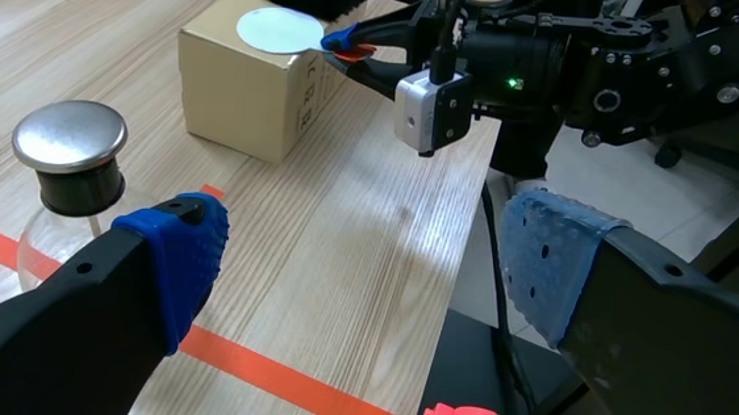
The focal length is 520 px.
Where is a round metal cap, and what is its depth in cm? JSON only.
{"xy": [69, 137], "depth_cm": 23.5}
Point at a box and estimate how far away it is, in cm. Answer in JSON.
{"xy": [253, 99], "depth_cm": 41.7}
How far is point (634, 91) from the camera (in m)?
0.312
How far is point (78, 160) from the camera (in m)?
0.227
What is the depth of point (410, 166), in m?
0.473
